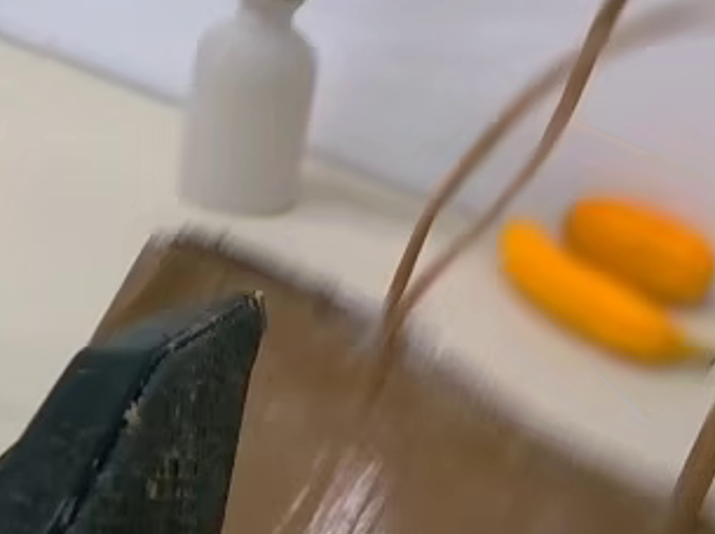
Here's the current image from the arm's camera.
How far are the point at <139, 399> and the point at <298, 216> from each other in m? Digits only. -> 0.574
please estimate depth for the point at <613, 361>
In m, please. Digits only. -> 0.530
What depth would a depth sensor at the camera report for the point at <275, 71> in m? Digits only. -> 0.594
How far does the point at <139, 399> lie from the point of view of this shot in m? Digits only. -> 0.075
